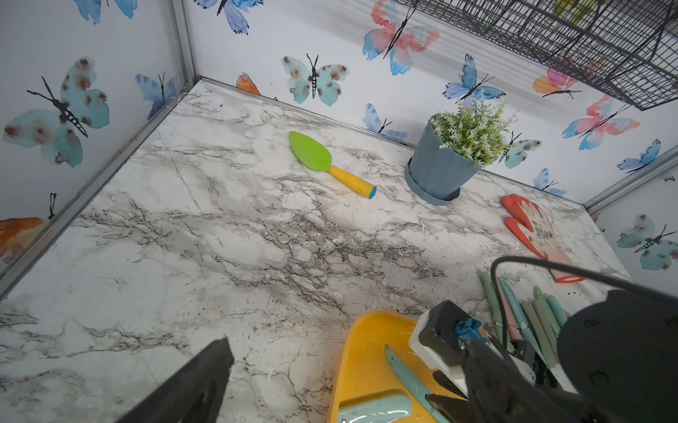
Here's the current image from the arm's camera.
What's the z-distance of the point at column 604, row 261 from the camera?
[a] 58 cm
[b] 221 cm
[c] 142 cm
[d] 91 cm
-> a
nearer the camera? the point at column 379, row 273 or the point at column 143, row 390
[a] the point at column 143, row 390
[b] the point at column 379, row 273
-> a
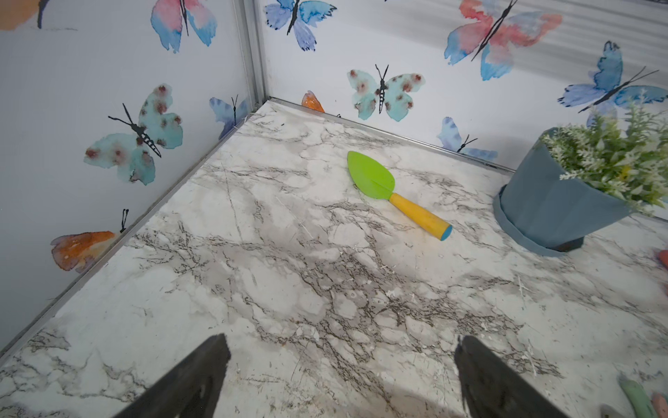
What's the z-distance of the point at column 240, row 137 from the camera?
[a] 72 cm
[b] 17 cm
[c] 27 cm
[d] 44 cm
-> d
nearer the camera? the point at column 373, row 30 or the point at column 216, row 142
[a] the point at column 216, row 142
[b] the point at column 373, row 30
-> b
